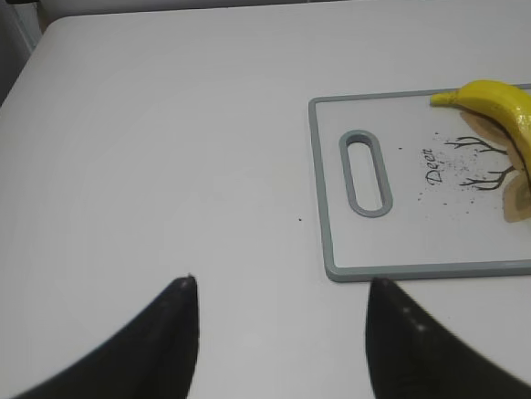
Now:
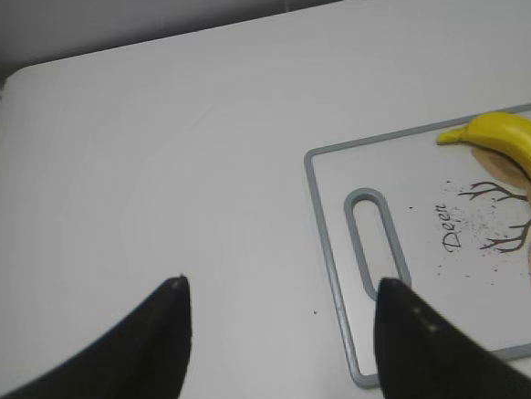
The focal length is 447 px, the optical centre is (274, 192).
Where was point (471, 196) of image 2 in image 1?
[455, 146]
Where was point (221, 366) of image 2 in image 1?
[203, 253]
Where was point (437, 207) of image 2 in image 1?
[424, 151]
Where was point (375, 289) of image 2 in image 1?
[358, 206]
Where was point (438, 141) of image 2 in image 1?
[431, 103]
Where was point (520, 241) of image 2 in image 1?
[497, 183]
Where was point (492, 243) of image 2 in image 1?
[471, 182]
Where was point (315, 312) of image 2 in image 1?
[299, 219]
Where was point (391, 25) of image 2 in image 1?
[401, 21]
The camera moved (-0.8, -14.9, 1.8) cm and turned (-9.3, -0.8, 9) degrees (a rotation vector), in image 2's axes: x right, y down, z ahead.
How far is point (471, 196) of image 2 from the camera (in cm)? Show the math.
In image 1: (455, 146)
Lens distortion: small
With the camera's turn undone = (455, 146) rotated by (9.3, 0.8, -9) degrees = (453, 41)
Parallax in y = 41 - 196 = -155 px
Pixels from centre = 41 - 192 = -151 px
Depth = (focal length * move down - pixels from centre * move ahead) / parallax = (447 * (-14.9) - (-151) * 1.8) / (-155) = (-6660.3 - (-271.8)) / (-155) = -6388.5 / (-155) = 41.2 cm
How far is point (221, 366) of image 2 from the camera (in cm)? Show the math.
In image 1: (203, 253)
Lens distortion: small
With the camera's turn undone = (203, 253) rotated by (9.3, 0.8, -9) degrees = (215, 190)
Parallax in y = 190 - 366 = -176 px
Pixels from centre = 190 - 192 = -2 px
Depth = (focal length * move down - pixels from centre * move ahead) / parallax = (447 * (-14.9) - (-2) * 1.8) / (-176) = (-6660.3 - (-3.6)) / (-176) = -6656.7 / (-176) = 37.8 cm
